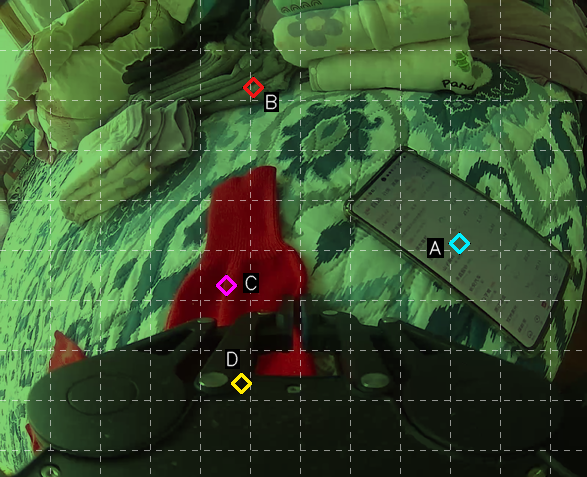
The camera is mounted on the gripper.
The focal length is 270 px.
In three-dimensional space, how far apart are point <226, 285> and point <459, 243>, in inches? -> 6.4
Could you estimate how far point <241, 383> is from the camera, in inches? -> 2.4
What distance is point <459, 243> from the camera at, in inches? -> 6.1
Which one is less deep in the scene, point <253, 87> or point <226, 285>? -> point <226, 285>
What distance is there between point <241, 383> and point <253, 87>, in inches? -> 13.1
